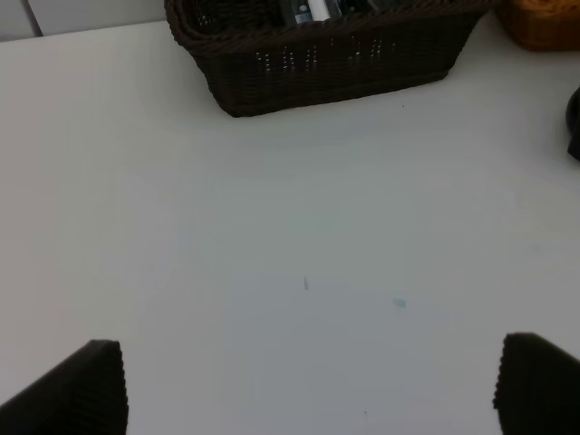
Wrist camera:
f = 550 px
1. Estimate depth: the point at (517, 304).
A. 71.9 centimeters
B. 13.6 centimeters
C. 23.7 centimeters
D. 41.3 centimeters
D
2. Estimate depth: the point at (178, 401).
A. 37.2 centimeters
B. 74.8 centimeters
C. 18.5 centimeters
A
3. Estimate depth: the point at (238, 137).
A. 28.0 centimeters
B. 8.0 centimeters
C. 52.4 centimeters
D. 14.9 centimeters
C
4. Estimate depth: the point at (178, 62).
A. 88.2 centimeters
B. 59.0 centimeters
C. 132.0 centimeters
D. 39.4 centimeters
B
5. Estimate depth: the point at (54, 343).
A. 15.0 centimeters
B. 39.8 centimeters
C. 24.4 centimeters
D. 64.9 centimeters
B
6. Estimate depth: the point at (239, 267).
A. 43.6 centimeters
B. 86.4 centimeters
A
